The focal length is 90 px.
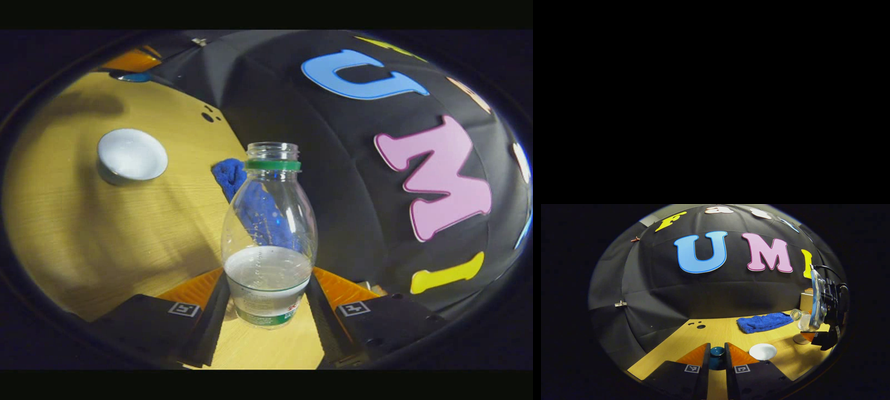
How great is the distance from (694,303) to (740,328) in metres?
0.34

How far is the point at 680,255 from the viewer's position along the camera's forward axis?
41.2 cm

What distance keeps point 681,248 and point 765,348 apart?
66.6 centimetres

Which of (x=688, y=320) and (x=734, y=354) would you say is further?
(x=688, y=320)

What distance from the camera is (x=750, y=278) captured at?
46.3 centimetres

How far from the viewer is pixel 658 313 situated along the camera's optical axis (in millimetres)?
548

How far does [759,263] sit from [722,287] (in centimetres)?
27.7

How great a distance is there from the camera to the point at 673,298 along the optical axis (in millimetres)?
549

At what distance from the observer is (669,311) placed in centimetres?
58.6

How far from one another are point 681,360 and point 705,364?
0.03 metres

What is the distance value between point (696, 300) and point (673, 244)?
463 mm

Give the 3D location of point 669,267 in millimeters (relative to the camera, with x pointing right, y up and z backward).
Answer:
(-287, 259, -447)

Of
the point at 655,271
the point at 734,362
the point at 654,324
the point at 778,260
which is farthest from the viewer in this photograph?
the point at 654,324

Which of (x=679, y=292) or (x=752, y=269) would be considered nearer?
(x=752, y=269)

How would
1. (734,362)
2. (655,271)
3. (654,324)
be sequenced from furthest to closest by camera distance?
(654,324), (655,271), (734,362)

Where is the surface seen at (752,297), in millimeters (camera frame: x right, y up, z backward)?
(232, 50, -513)

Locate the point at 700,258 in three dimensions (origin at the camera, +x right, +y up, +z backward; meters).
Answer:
(-0.084, 0.293, -0.429)

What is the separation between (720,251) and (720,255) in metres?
0.03

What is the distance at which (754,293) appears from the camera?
0.50m

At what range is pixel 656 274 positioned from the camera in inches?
18.11

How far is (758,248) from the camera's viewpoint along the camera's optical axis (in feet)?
1.22

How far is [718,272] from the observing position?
46.3 centimetres

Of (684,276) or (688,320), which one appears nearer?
(684,276)
